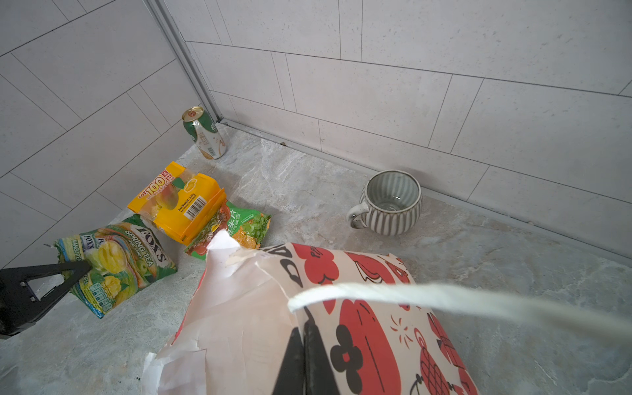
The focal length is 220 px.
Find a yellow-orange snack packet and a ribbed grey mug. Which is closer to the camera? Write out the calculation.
Yellow-orange snack packet: at (181, 199), depth ~ 44.6 cm
Ribbed grey mug: at (387, 211), depth ~ 34.3 cm
Compare the depths: 34.3 < 44.6
Closer to the camera: ribbed grey mug
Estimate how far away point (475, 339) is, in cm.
30.6
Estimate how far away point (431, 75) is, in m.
0.319
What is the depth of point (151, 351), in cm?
37.6
